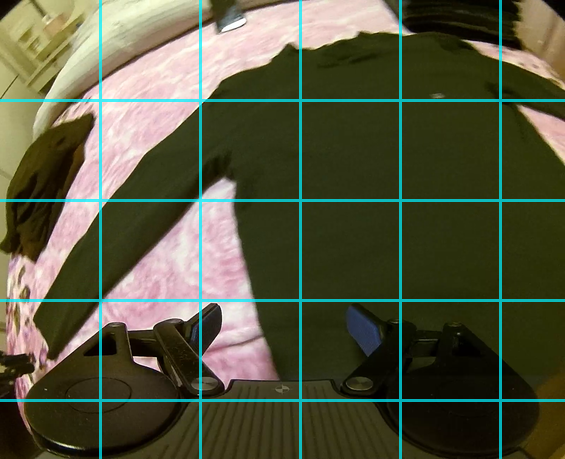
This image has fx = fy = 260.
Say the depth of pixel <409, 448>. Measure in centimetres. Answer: about 3.5 centimetres
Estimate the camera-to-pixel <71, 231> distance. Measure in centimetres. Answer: about 34.4 centimetres
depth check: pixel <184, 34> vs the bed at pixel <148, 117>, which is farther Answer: pixel <184, 34>
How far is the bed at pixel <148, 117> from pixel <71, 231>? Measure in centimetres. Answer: about 24.0 centimetres
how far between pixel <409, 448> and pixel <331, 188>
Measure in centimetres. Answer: about 25.0 centimetres
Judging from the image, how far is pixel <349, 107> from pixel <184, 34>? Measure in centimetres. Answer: about 57.2 centimetres
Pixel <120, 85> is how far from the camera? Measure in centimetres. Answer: about 48.0 centimetres
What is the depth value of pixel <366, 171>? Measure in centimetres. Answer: about 26.3 centimetres
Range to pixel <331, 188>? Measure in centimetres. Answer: about 26.4 centimetres
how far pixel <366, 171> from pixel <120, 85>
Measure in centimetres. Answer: about 61.9 centimetres
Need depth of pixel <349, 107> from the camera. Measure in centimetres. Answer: about 29.8 centimetres
